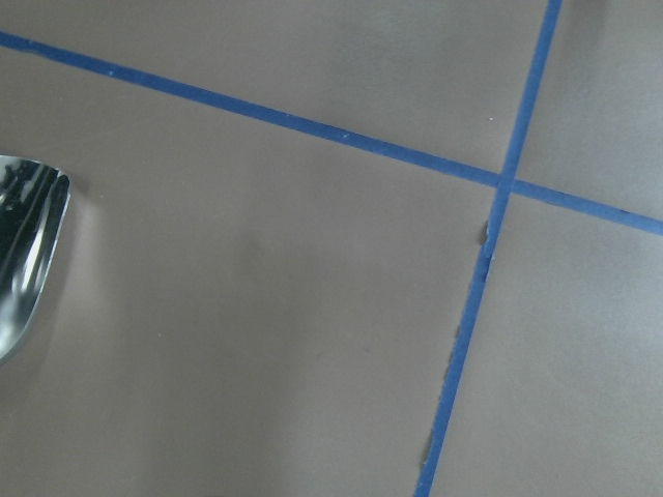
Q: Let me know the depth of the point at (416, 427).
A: That's 32.9 centimetres.
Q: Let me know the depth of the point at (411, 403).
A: 32.9 centimetres from the camera.
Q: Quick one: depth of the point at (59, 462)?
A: The depth is 32.0 centimetres.
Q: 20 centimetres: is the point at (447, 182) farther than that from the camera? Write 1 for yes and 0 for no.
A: 1
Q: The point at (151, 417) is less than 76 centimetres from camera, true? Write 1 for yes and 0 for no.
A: 1
